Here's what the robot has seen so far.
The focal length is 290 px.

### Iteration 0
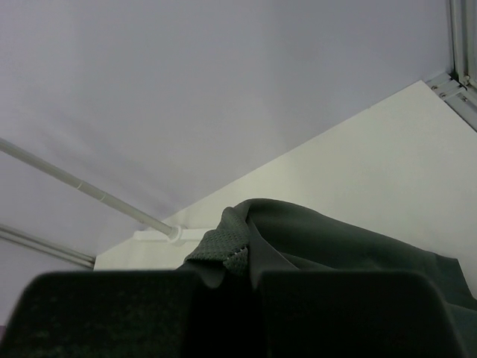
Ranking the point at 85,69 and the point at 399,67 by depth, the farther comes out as the point at 399,67.
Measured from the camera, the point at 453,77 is 24.5 inches away.
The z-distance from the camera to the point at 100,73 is 21.3 inches.

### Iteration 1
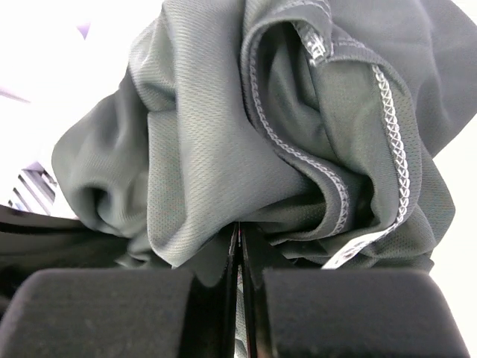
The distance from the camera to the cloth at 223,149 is 4.1 inches.
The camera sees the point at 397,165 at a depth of 4.7 inches.
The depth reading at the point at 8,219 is 6.7 inches.
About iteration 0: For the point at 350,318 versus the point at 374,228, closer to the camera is the point at 350,318.
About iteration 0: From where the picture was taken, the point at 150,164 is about 28.5 inches away.
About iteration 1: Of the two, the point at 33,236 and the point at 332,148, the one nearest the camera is the point at 332,148.
